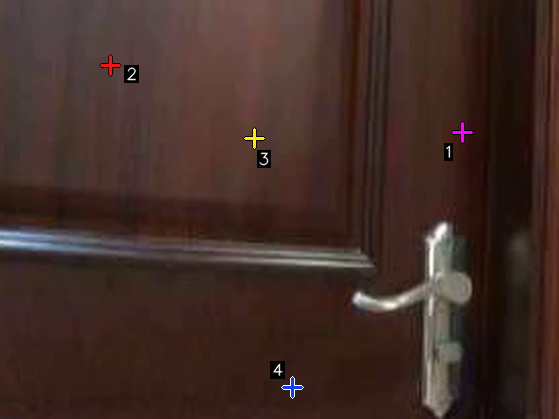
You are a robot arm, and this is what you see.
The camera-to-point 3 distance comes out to 656mm.
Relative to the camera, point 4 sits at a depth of 648mm.
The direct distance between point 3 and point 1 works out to 215mm.
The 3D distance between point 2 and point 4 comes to 285mm.
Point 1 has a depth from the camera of 673mm.
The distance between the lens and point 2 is 650mm.
